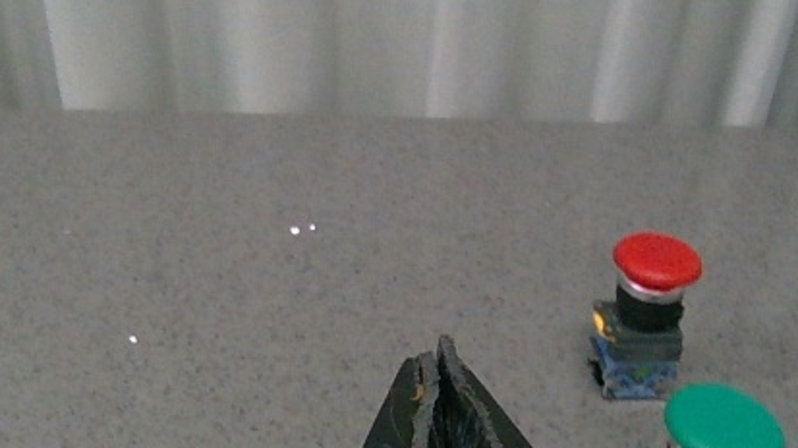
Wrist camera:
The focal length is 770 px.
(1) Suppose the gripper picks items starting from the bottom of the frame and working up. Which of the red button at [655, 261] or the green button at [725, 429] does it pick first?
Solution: the green button
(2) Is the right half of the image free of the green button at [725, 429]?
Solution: no
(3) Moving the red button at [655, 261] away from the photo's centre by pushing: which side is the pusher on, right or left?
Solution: left
